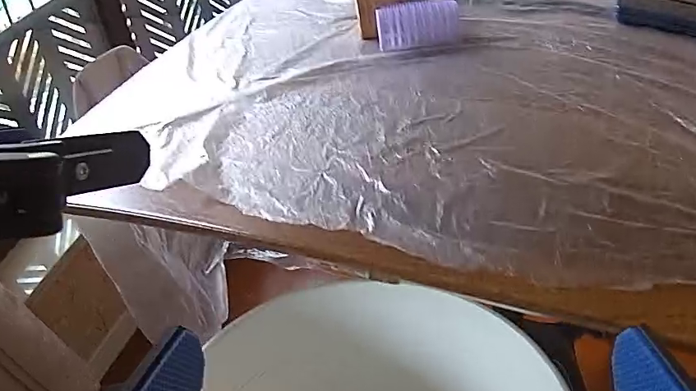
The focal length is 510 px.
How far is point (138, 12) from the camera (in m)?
1.356
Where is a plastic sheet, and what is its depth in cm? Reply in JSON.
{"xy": [566, 148], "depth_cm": 31.0}
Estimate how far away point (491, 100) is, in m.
0.359
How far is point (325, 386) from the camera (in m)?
0.413
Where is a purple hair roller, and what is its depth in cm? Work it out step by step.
Pixel: (406, 25)
Endpoints: (377, 28), (458, 19)
Size in pixels = sqrt((458 - 377)^2 + (28 - 19)^2) = 81 px
True size ≈ 7.0 cm
Depth = focal length * true size / size in pixels = 510 * 7.0 / 81 = 44.1 cm
